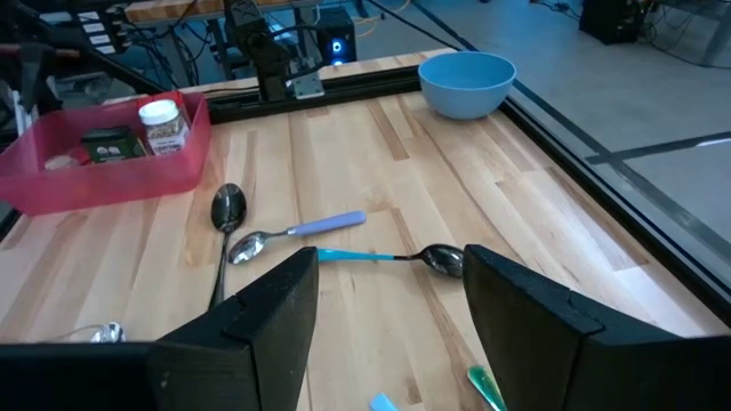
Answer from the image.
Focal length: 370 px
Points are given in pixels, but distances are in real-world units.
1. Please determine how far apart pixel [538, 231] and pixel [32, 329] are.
53.0 cm or so.
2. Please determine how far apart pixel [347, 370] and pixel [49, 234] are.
42.7 cm or so.
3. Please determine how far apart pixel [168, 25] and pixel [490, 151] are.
147.6 cm or so.
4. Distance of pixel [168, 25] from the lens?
Somewhere near 146.6 cm.
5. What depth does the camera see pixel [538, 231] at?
41.3 cm or so.
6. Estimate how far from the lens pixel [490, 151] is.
The camera is 53.5 cm from pixel [490, 151].
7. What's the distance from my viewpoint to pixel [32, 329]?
About 36.3 cm from the camera.
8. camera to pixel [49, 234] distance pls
Maybe 46.7 cm.
